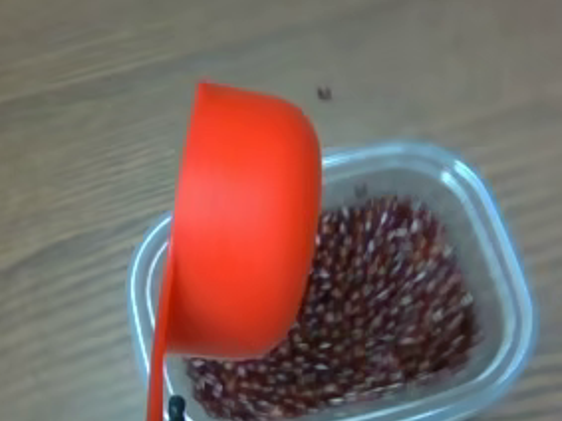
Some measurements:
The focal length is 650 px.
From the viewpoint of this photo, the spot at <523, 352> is 25.7 cm away.
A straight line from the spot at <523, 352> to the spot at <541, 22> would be 19.6 cm long.
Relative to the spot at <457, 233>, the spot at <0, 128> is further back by 8.0 cm.
